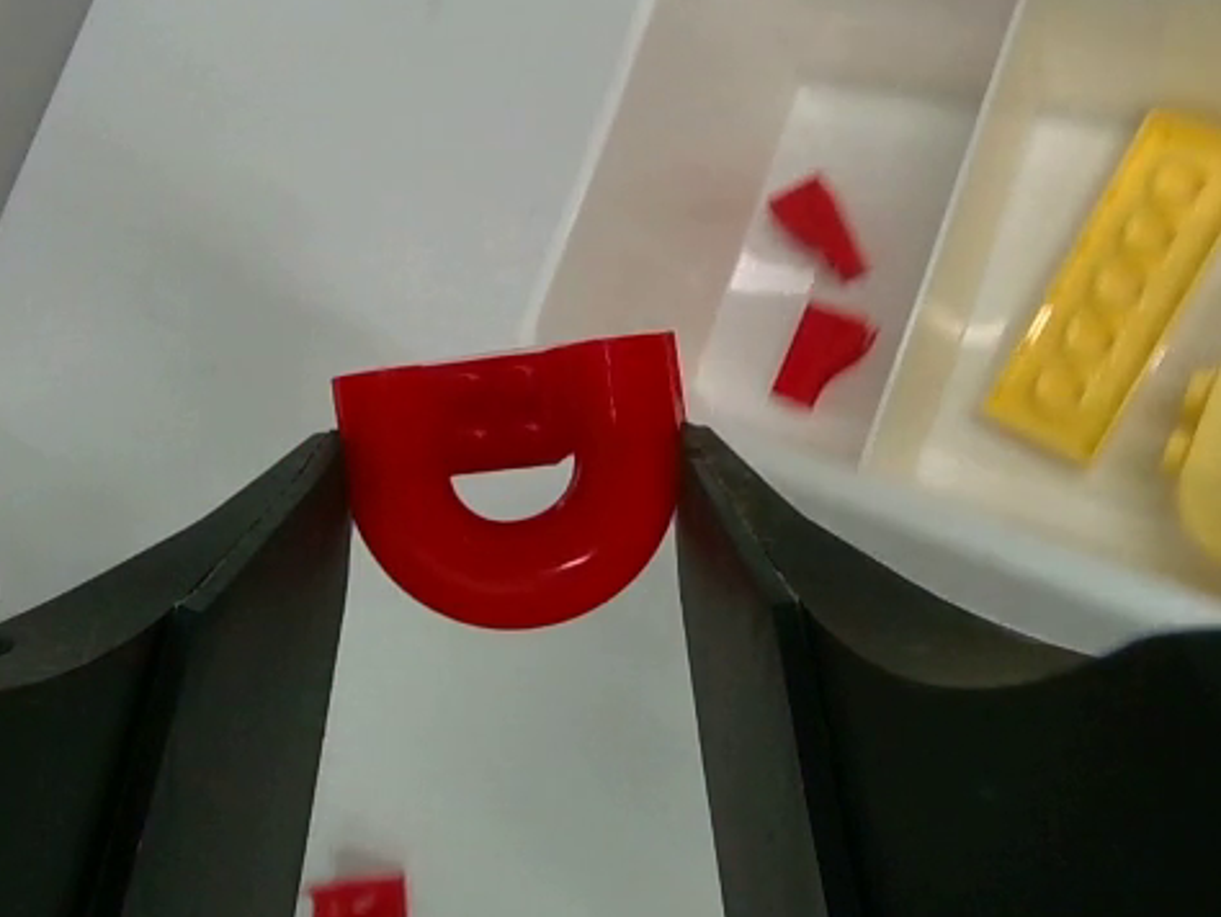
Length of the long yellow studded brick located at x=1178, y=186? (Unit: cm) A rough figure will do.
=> approximately 10cm
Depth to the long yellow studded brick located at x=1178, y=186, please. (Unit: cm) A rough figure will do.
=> approximately 27cm
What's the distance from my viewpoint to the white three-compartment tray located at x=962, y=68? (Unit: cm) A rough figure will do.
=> approximately 30cm
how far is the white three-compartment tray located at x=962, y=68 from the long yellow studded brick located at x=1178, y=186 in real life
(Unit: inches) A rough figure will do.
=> approximately 3in
